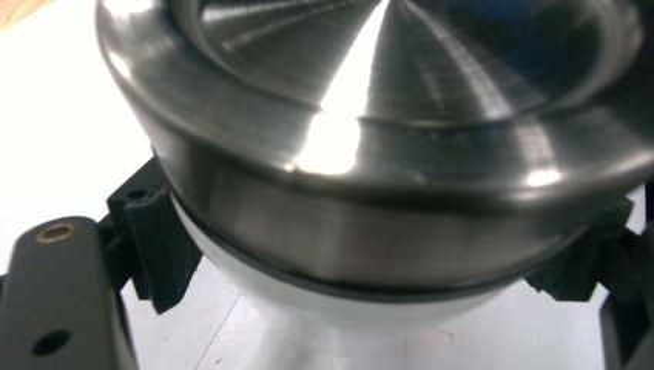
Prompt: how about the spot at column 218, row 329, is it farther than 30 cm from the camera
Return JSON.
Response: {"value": false}

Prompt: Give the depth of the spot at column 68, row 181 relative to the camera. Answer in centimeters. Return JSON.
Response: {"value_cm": 21.5}

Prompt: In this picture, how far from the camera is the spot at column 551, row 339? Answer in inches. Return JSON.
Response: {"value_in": 6.8}

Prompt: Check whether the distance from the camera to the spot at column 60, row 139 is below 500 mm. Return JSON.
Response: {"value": true}

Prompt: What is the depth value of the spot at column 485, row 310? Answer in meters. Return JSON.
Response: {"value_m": 0.178}

